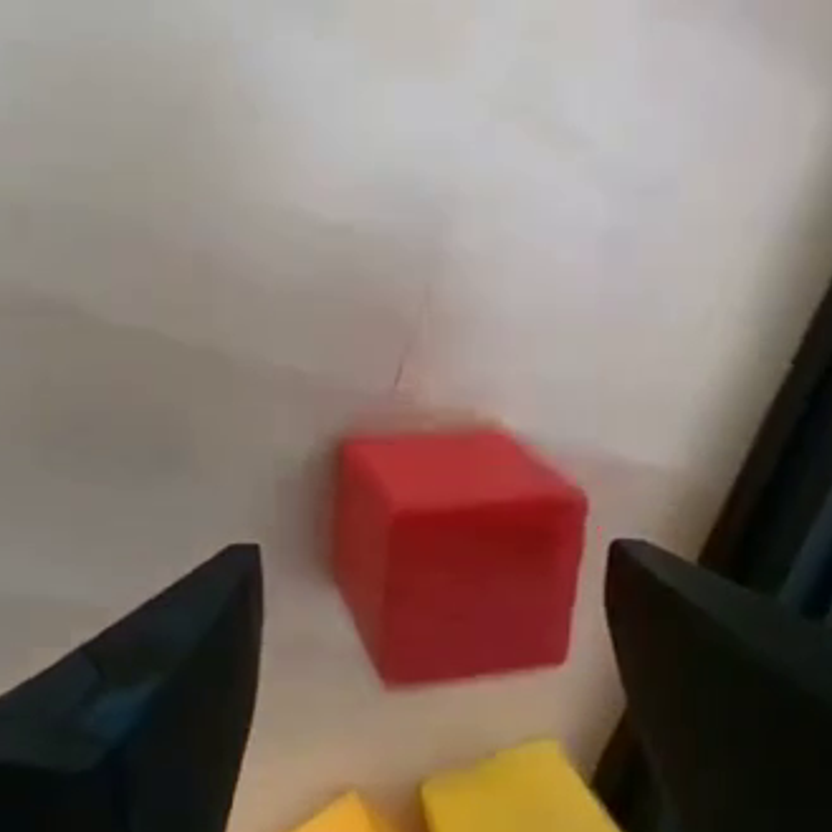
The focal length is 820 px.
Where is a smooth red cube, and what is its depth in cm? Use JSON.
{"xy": [456, 550], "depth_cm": 11.3}
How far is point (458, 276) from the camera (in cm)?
13.1
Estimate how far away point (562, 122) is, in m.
0.126
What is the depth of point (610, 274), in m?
0.138
